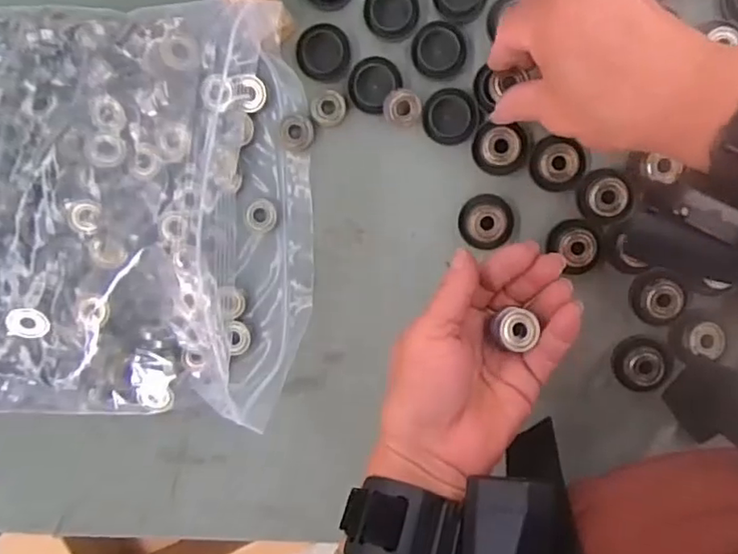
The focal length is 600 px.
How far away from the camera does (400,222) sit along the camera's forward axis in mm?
359

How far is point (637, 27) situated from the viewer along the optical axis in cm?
23.0

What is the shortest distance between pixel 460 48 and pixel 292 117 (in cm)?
10.5

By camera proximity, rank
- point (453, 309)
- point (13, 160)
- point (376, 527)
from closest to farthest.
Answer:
point (376, 527) → point (453, 309) → point (13, 160)

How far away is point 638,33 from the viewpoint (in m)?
0.23

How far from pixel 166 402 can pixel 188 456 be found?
50 millimetres

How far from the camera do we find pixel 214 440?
401 millimetres

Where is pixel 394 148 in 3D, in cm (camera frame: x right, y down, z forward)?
(1.6, -7.6, 34.9)

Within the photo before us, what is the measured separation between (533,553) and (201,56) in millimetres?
301

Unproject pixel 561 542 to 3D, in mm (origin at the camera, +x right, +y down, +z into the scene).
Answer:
(82, 112, 254)

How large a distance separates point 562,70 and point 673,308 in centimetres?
16.6

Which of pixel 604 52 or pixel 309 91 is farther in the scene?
pixel 309 91

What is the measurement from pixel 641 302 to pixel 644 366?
37 mm

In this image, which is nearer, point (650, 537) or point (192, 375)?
point (650, 537)

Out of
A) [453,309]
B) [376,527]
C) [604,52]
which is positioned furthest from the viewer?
[453,309]

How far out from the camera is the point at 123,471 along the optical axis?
0.41m

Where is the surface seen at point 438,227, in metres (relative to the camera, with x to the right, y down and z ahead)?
(0.042, -0.030, 0.355)

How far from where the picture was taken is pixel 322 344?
36.9 cm

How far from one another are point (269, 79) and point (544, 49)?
16.6cm

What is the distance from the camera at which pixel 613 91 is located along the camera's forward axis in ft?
0.78

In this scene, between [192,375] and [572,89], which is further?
[192,375]

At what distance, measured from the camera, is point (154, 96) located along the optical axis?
1.094ft

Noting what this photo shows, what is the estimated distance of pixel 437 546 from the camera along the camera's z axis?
0.27 meters
